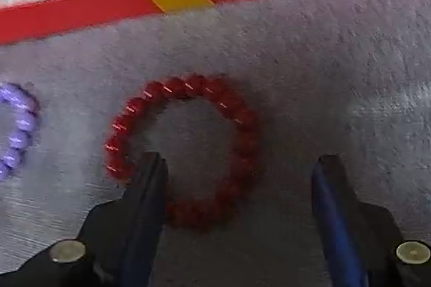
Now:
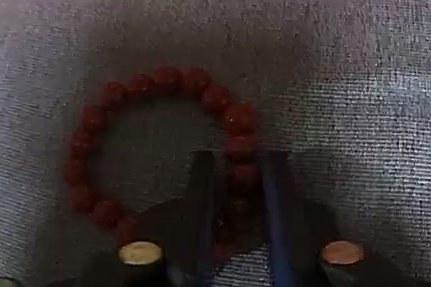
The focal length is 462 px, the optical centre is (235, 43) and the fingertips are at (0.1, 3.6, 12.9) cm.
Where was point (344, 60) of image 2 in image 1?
[377, 78]
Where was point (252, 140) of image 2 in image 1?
[303, 156]
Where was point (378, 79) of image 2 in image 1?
[406, 91]
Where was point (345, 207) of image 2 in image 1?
[391, 204]
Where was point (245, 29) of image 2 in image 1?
[291, 61]
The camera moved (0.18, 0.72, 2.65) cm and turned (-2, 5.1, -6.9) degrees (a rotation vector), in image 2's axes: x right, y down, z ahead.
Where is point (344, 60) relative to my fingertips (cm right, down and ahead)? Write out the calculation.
Match in image 1: (377, 78)
Lens distortion: too large to triangulate
Depth ≈ 14.3 cm
Right of the camera = (x - centre x) * depth / focal length = (344 - 235) * 14.3 / 462 = 3.4 cm
Down from the camera = (y - centre y) * depth / focal length = (60 - 43) * 14.3 / 462 = 0.5 cm
From the fingertips = (right, down, depth) - fingertips = (3.4, 0.5, 14.3) - (0.1, 3.6, 12.9) = (3.3, -3.1, 1.4) cm
Between the fingers? no
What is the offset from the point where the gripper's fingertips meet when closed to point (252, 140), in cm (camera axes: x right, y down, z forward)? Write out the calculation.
Match in image 1: (303, 156)
Lens distortion: small
Corrected for the turn = (303, 156) rotated by (2, -5.1, 6.9) degrees = (248, 143)
Shift in x = 248 - 252 = -4 px, too small to triangulate
Depth ≈ 13.0 cm
Right of the camera = (x - centre x) * depth / focal length = (252 - 235) * 13.0 / 462 = 0.5 cm
Down from the camera = (y - centre y) * depth / focal length = (140 - 43) * 13.0 / 462 = 2.7 cm
From the fingertips = (right, down, depth) - fingertips = (0.5, 2.7, 13.0) - (0.1, 3.6, 12.9) = (0.4, -0.9, 0.1) cm
Between the fingers? yes
